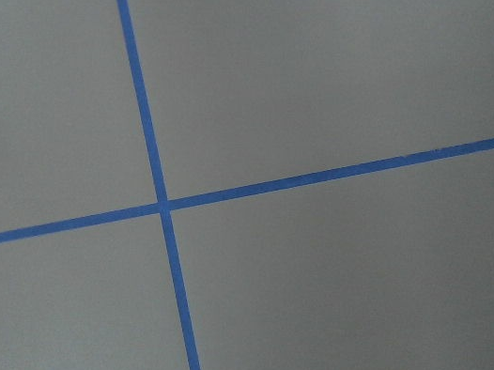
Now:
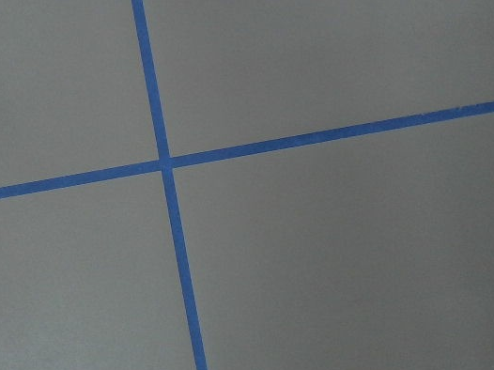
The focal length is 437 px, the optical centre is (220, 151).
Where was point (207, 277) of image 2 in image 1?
[204, 313]
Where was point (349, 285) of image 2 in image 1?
[339, 319]
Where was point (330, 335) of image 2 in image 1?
[322, 367]
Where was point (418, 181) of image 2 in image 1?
[401, 219]
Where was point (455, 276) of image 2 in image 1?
[439, 309]
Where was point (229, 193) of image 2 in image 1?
[224, 233]
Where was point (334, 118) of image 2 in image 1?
[322, 161]
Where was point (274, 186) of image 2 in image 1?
[267, 226]
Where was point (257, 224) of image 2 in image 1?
[251, 262]
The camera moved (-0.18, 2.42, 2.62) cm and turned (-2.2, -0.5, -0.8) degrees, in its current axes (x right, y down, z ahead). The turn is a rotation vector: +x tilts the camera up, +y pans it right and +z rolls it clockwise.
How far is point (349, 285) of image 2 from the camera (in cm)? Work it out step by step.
In image 1: (339, 319)
Lens distortion: small
With the camera's turn undone = (339, 319) rotated by (2.2, 0.5, 0.8) degrees = (339, 302)
Disparity in y = 302 - 285 = 17 px
Pixels from centre = 302 - 151 = 151 px
Depth = (focal length · move down - pixels from centre · move ahead) / disparity = (437 · 2.42 - 151 · 2.62) / 17 = (1057.54 - 395.62) / 17 = 661.92 / 17 = 38.9 cm
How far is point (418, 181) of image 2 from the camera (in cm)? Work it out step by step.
In image 1: (401, 219)
Lens distortion: small
With the camera's turn undone = (401, 219) rotated by (2.2, 0.5, 0.8) degrees = (404, 205)
Disparity in y = 205 - 181 = 24 px
Pixels from centre = 205 - 151 = 54 px
Depth = (focal length · move down - pixels from centre · move ahead) / disparity = (437 · 2.42 - 54 · 2.62) / 24 = (1057.54 - 141.48) / 24 = 916.06 / 24 = 38.2 cm
